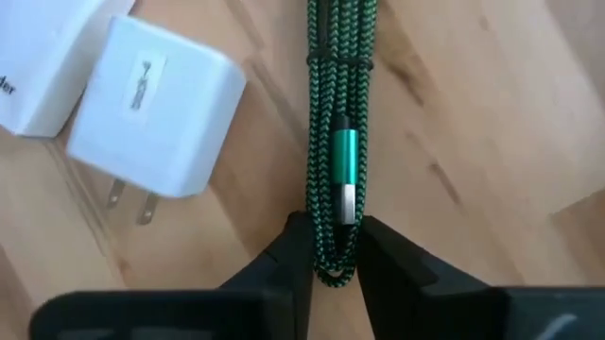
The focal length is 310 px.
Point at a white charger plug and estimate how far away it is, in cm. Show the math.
Position in the image: (166, 84)
Endpoints: (128, 182), (184, 38)
Size in pixels = √((184 - 128)² + (182 - 38)²) = 155 px
Physical size ≈ 4.5 cm
Depth = focal length · physical size / size in pixels = 310 · 4.5 / 155 = 9.0 cm
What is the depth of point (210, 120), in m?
0.094
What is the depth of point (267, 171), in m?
0.112
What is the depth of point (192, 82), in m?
0.087
